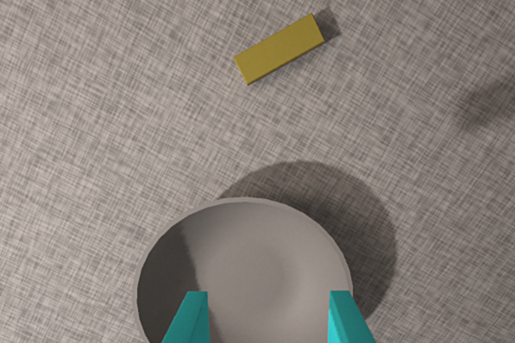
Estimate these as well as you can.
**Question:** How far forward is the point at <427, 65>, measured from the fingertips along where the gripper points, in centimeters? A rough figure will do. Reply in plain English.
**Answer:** The forward distance from the fingertips along the tool axis to the point at <427, 65> is 14 cm.

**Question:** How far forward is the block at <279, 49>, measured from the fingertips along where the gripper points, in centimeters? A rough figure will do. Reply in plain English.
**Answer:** The forward distance from the fingertips along the tool axis to the block at <279, 49> is 12 cm.

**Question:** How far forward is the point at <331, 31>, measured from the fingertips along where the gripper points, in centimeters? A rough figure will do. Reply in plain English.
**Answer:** The forward distance from the fingertips along the tool axis to the point at <331, 31> is 14 cm.

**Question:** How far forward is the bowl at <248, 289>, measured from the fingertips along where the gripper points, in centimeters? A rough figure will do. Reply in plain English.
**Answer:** The forward distance from the fingertips along the tool axis to the bowl at <248, 289> is 13 cm.

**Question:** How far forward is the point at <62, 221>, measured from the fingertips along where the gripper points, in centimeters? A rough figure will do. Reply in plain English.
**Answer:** The forward distance from the fingertips along the tool axis to the point at <62, 221> is 13 cm.

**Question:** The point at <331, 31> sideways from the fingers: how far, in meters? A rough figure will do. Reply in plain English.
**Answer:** To be in line with the point at <331, 31>, the fingertips should slide 0.04 m to the right.

